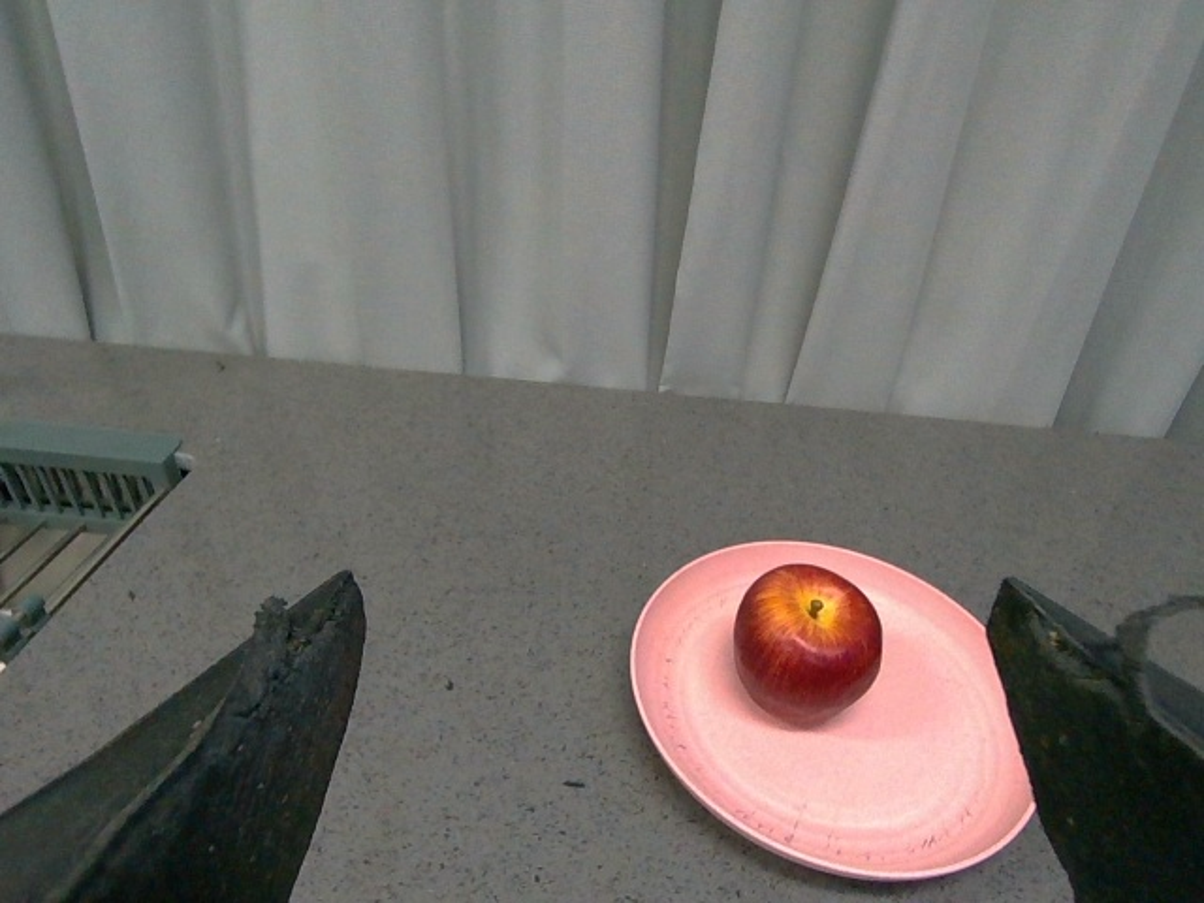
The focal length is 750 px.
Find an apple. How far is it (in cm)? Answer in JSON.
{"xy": [809, 629], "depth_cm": 39.0}
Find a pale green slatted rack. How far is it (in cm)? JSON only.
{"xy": [78, 484], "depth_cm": 63.7}
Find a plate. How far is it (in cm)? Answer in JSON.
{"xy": [905, 789], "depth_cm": 38.9}
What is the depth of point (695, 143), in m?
0.636
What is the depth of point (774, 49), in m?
0.571
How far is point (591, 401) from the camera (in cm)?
72.9
